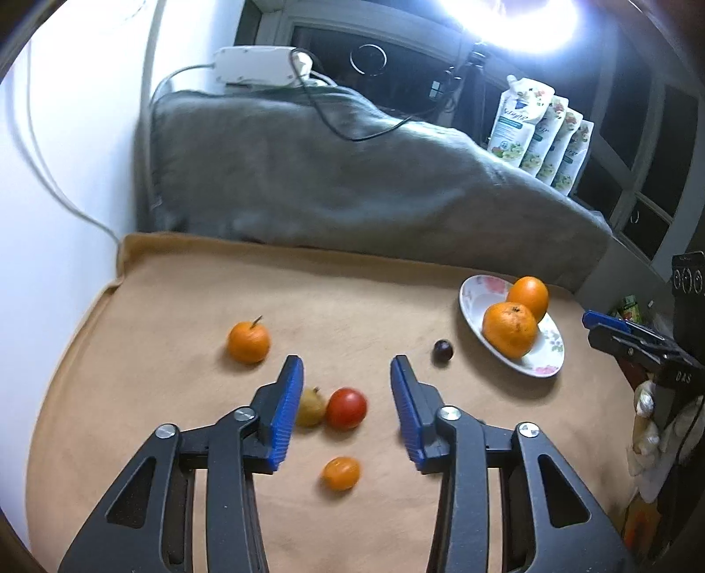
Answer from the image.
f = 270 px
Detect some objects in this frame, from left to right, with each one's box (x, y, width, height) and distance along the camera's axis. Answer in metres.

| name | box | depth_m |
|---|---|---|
| gray cloth | [151, 87, 460, 204] | 0.267 |
| orange fruit | [227, 316, 44, 49] | 0.207 |
| orange fruit | [322, 457, 38, 34] | 0.149 |
| red tomato | [326, 387, 41, 43] | 0.187 |
| dark purple grape | [432, 339, 22, 24] | 0.258 |
| white floral plate | [459, 275, 105, 103] | 0.279 |
| orange fruit | [482, 302, 56, 57] | 0.253 |
| white detergent pouch | [488, 76, 66, 91] | 0.366 |
| orange fruit | [506, 276, 43, 47] | 0.297 |
| white detergent pouch | [520, 95, 48, 81] | 0.388 |

